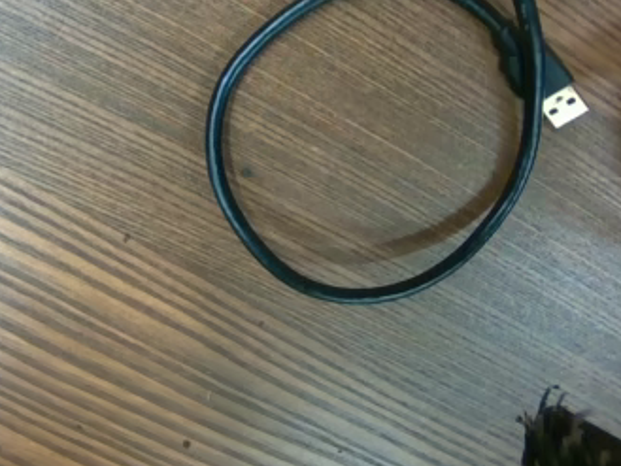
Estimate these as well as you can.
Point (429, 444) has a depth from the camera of 25.9 cm.
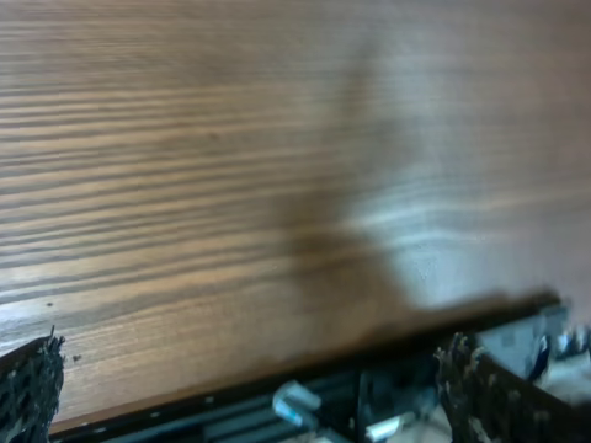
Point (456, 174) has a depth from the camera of 32.4 cm.
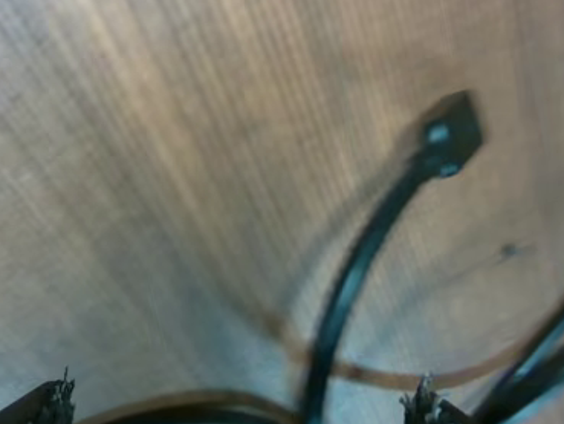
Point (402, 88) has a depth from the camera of 13.2 cm.
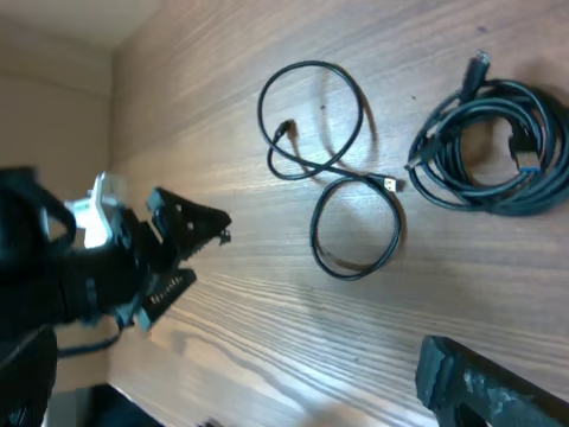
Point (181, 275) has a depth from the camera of 40.6 cm.
